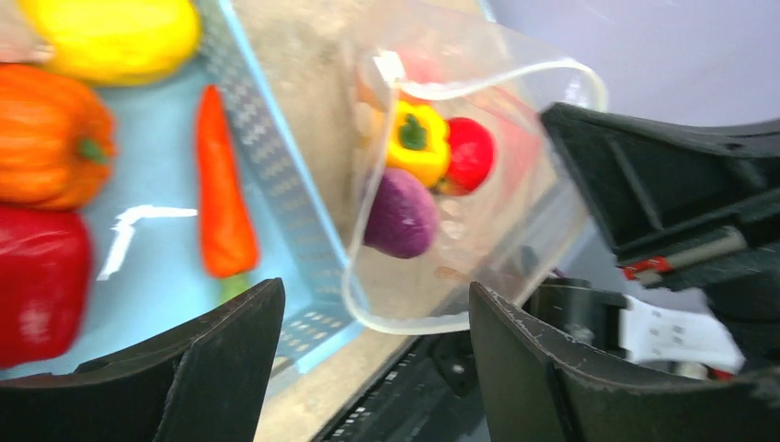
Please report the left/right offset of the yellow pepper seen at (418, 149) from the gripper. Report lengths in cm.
right 2.5 cm
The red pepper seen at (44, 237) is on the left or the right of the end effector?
left
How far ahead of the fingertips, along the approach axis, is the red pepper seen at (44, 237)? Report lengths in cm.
about 5.2 cm
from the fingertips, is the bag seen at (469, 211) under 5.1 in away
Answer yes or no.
no
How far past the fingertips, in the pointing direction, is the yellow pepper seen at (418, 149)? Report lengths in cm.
about 17.6 cm
